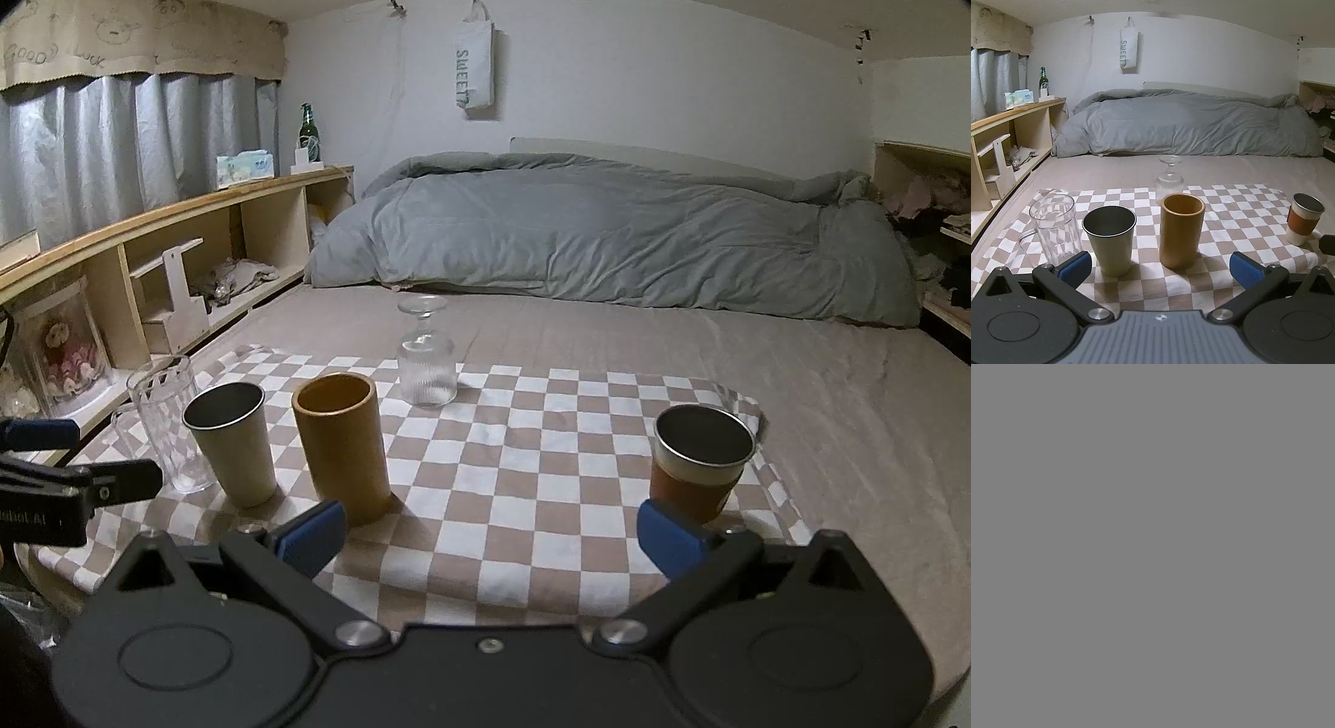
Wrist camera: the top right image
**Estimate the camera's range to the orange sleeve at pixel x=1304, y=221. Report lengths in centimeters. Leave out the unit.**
35

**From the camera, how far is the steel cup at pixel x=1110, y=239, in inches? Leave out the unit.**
11

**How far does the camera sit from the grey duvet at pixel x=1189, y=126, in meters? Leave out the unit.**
1.17

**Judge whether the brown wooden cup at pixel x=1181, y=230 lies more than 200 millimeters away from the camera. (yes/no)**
Yes

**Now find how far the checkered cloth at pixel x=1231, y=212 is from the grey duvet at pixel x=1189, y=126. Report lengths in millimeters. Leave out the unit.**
779

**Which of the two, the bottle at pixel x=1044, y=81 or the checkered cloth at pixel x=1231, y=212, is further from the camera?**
bottle

